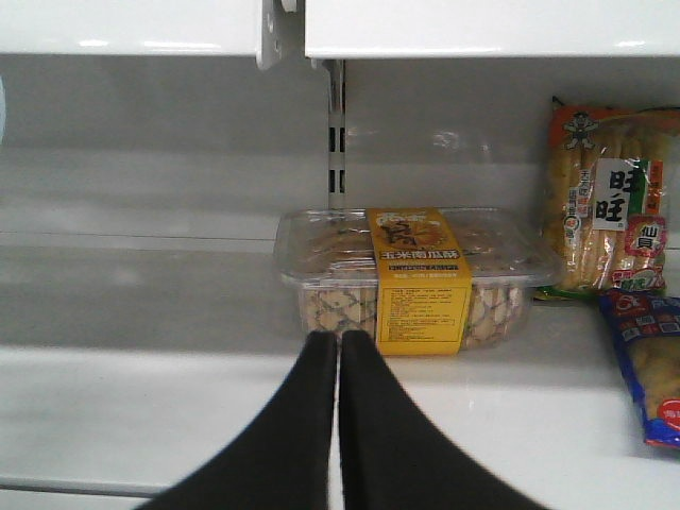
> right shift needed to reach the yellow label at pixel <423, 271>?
yep
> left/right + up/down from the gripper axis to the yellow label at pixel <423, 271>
right 7.0 cm, down 10.7 cm
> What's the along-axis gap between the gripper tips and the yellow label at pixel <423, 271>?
about 28.5 cm
